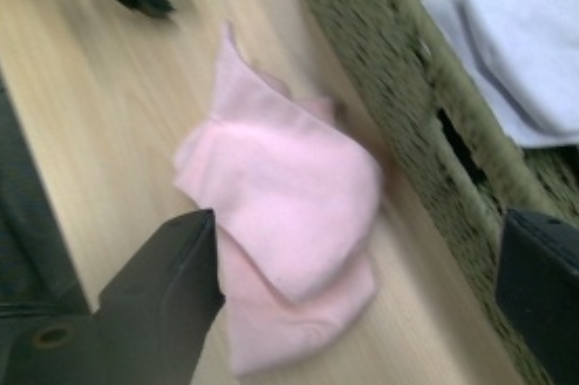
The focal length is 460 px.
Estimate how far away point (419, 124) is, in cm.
19.0
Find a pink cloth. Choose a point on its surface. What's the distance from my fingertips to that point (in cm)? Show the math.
Where the fingertips would meet: pixel (352, 246), depth: about 11.2 cm
Pink cloth: pixel (285, 178), depth: about 26.0 cm
Ahead = object depth - fingertip depth = 26.0 - 11.2 = 14.8 cm
Right of the fingertips: about -2.6 cm
Down from the fingertips: about -2.7 cm
Distance = sqrt(ahead^2 + right^2 + down^2) = sqrt(14.8^2 + (-2.6)^2 + (-2.7)^2) = 15.3 cm
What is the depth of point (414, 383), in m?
0.233
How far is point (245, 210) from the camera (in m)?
0.260
